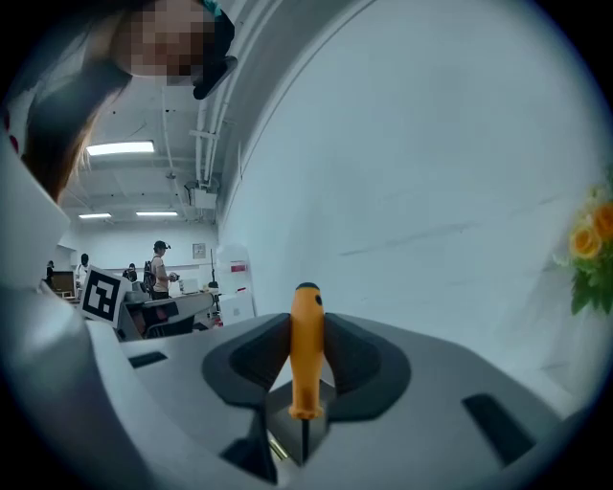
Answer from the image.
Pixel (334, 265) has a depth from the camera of 447 mm.
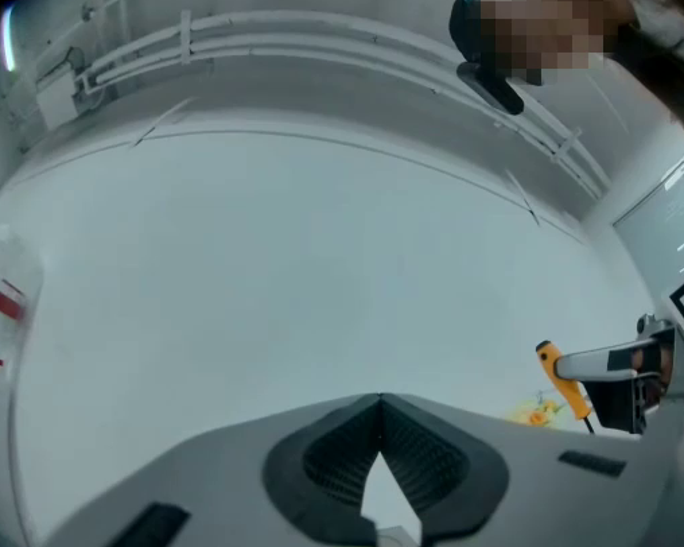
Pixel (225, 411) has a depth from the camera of 330 mm.
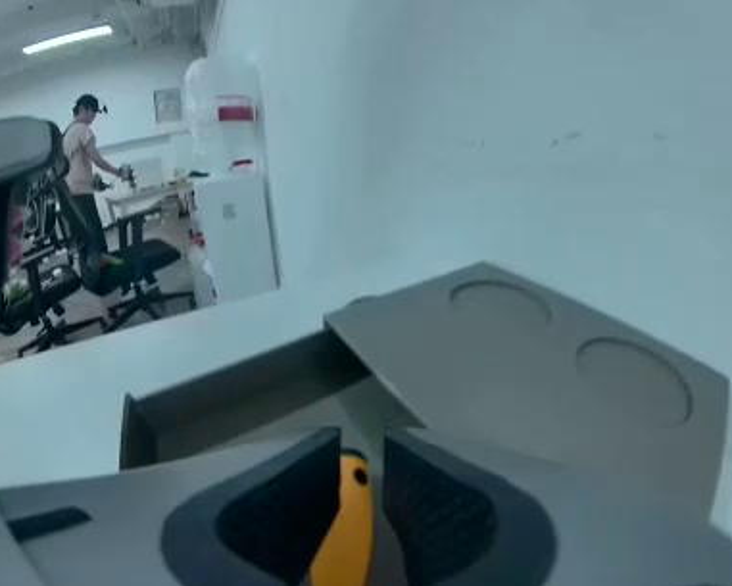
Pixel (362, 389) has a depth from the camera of 201 mm.
